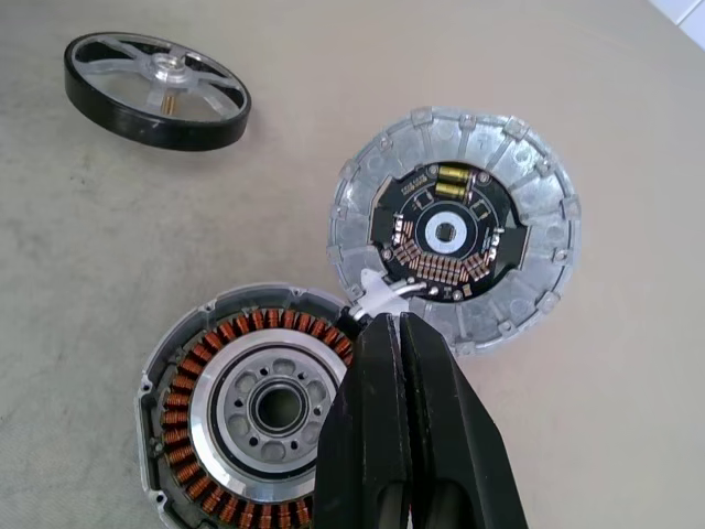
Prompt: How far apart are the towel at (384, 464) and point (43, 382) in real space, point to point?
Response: Towel not found.

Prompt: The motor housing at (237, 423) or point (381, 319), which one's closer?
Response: Point (381, 319).

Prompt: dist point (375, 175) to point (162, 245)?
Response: 10.3 cm.

